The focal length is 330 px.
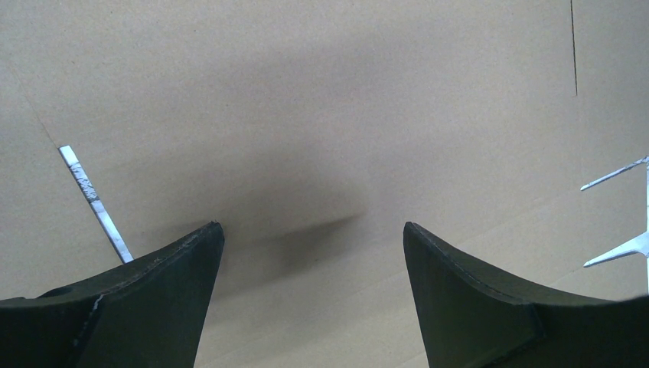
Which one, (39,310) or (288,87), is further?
(288,87)

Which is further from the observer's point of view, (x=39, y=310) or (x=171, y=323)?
(x=171, y=323)

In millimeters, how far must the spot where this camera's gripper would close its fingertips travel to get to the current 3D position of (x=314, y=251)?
24

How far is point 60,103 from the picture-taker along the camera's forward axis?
0.125 meters

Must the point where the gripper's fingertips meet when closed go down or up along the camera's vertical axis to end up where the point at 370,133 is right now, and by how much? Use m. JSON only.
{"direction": "up", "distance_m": 0.046}

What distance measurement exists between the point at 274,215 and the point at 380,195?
5.6 centimetres

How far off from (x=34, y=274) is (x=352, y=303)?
0.145 metres

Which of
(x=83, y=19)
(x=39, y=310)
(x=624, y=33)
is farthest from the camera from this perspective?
(x=624, y=33)

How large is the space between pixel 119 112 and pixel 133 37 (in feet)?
0.096

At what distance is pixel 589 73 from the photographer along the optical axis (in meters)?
0.196

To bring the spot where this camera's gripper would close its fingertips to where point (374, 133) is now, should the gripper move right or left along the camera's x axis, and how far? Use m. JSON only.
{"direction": "right", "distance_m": 0.030}

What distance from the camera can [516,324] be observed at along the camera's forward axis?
0.062 metres

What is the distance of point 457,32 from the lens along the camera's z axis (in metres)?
0.165

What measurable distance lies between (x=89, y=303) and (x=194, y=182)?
84 mm

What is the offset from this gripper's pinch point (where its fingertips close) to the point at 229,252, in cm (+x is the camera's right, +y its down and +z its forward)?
(-3.9, 1.2, 0.7)

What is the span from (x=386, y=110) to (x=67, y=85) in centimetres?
13.3

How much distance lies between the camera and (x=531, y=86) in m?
0.186

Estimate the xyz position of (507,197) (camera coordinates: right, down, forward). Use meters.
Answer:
(0.108, 0.006, 0.199)

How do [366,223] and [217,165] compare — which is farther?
[366,223]

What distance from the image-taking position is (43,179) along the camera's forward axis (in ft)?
0.422

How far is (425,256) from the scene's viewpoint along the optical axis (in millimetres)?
118

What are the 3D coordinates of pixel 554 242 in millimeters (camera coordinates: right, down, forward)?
(151, 37, 219)

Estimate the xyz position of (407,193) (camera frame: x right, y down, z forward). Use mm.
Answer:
(43, 3, 178)

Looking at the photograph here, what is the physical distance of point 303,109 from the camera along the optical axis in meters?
0.152

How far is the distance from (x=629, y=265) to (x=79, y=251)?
0.352 meters

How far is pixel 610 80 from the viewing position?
20.2 cm

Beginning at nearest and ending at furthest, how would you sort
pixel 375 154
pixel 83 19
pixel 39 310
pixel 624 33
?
pixel 39 310 < pixel 83 19 < pixel 375 154 < pixel 624 33
